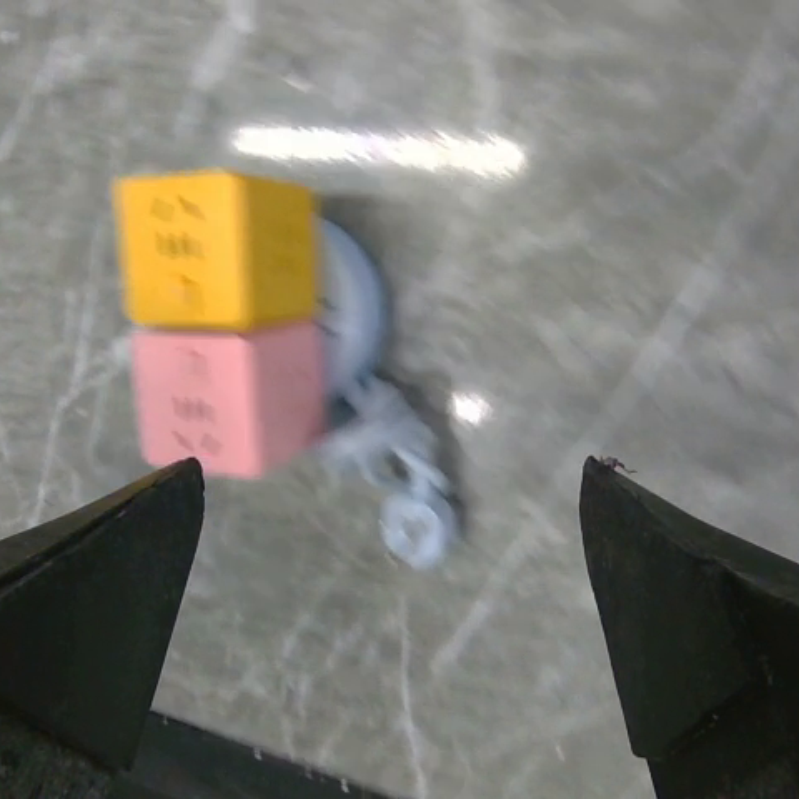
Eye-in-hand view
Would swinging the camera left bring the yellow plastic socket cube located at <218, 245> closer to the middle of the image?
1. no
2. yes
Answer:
2
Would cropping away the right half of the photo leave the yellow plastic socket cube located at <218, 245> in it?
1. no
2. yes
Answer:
2
